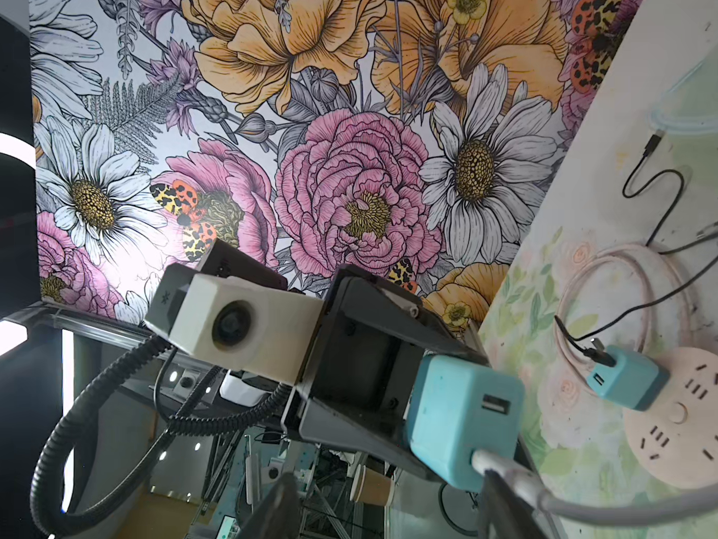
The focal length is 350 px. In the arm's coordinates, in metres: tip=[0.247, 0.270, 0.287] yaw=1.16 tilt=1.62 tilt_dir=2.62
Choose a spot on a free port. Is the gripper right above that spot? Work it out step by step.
Free port: at (494, 407)
Where the gripper would land: right of the picture
Error right in the picture ≈ 0.015 m, after correcting for the viewing angle (in raw pixels, the point is left of the landing spot)
Error up in the picture ≈ 0.031 m
Picture right, in the arm's axes = (cos(yaw), sin(yaw)) = (cos(1.16), sin(1.16)) = (0.399, 0.917)
Picture up, in the arm's axes = (-sin(yaw), cos(yaw)) = (-0.917, 0.399)
Move = error right × picture right + error up × picture up = 0.015 × (0.399, 0.917) + 0.031 × (-0.917, 0.399) = (-0.022, 0.026) m
Goal = tip + move = (0.247, 0.270) + (-0.022, 0.026) = (0.225, 0.296) m
Length of the move = √((-0.022)² + 0.026²) = 0.034 m
Lined up (within 0.02 m)? 0.034 ≥ 0.02, so no
